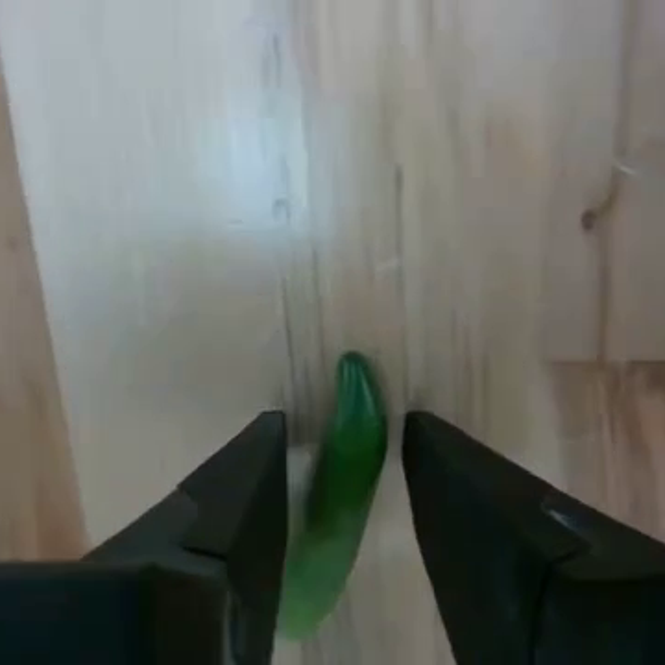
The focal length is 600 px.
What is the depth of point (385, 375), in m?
0.105
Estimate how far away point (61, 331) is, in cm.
11.2
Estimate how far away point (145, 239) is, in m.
0.104
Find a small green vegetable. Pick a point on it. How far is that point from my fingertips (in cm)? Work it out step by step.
Where the fingertips would meet: pixel (347, 443), depth ≈ 11.0 cm
Small green vegetable: pixel (320, 556), depth ≈ 11.1 cm
Forward = object depth - fingertip depth = 11.1 - 11.0 = 0.1 cm
Right of the fingertips ≈ -0.5 cm
Down from the fingertips ≈ 2.2 cm
Distance = √(forward² + right² + down²) = √(0.1² + (-0.5)² + 2.2²) = 2.3 cm
